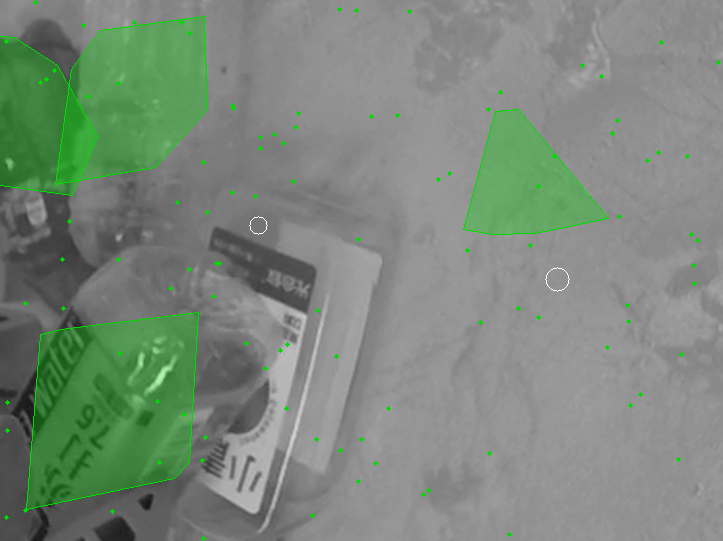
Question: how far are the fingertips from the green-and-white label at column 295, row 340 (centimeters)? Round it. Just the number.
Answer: 18

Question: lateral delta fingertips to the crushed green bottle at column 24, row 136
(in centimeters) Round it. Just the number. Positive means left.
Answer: 17

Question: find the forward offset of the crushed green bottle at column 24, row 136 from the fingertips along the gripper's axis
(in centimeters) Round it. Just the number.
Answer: 24

